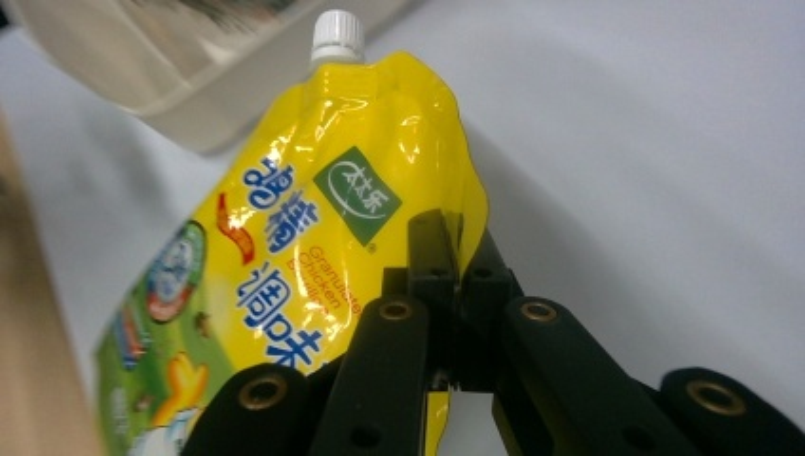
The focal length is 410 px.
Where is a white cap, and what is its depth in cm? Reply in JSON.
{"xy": [338, 35], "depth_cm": 16.1}
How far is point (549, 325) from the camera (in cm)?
6.8
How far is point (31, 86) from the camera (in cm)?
31.9
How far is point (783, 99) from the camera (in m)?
0.191
